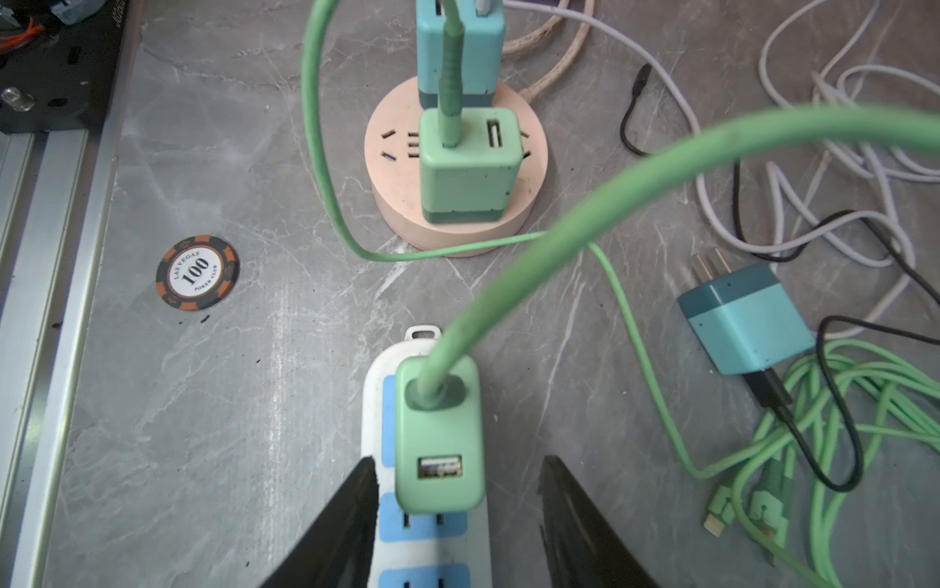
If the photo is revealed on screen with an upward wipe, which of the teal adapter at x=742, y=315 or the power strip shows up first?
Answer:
the power strip
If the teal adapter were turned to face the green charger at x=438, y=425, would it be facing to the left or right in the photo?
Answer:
left
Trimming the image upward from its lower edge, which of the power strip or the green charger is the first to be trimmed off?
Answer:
the power strip
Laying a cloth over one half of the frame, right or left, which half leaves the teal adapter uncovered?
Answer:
left
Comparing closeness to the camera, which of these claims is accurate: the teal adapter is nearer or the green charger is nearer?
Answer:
the green charger is nearer
